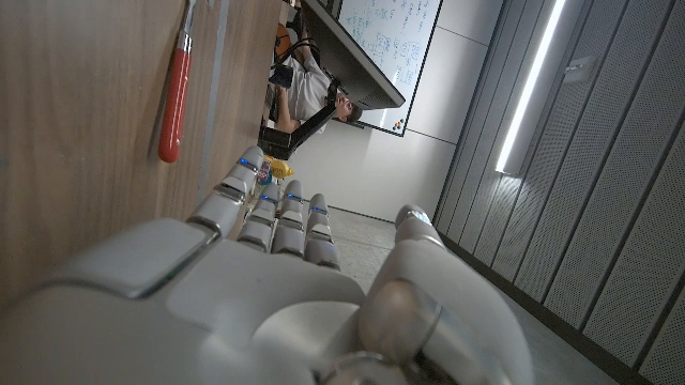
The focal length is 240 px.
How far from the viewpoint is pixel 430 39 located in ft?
6.35

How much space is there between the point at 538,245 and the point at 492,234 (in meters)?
0.34

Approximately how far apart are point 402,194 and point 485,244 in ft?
2.75

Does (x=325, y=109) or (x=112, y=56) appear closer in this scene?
(x=112, y=56)

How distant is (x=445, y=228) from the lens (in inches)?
89.24

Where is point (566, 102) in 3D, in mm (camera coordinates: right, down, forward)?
(1354, -526, 1404)

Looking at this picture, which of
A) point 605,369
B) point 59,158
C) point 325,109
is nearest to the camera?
point 59,158

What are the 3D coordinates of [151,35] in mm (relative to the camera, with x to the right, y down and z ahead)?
(-133, -107, 170)

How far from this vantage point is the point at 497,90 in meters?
1.97

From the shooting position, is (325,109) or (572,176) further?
(572,176)

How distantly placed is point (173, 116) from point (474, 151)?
7.647 ft

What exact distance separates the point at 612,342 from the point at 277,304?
1636 millimetres

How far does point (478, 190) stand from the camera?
1.95 metres

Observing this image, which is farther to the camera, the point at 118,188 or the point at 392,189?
the point at 392,189

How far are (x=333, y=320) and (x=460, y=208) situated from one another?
2.33 meters

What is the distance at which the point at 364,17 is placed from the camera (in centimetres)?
185.0

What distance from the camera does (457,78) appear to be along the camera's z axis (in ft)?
7.15

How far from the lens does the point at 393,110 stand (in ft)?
6.64

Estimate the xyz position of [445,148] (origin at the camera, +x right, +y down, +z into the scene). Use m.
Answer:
(1.052, -0.453, 2.313)

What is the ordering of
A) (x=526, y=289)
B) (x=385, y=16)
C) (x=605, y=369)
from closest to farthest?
(x=605, y=369) → (x=526, y=289) → (x=385, y=16)

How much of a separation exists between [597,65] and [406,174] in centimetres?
136.1

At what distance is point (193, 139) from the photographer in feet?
0.85

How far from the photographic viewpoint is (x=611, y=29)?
49.27 inches
